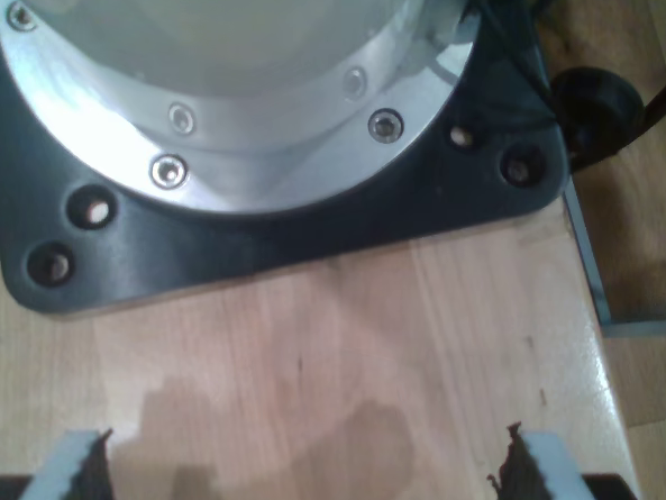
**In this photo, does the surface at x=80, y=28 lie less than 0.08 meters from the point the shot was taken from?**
No

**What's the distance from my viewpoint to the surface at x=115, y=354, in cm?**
Maybe 17.3 centimeters.

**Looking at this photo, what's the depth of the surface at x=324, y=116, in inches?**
6.3 inches.

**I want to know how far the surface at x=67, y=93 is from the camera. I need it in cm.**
It's about 16.5 centimeters away.

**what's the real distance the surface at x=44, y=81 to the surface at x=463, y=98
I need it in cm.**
Roughly 10.4 centimeters.

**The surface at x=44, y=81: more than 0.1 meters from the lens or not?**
Yes

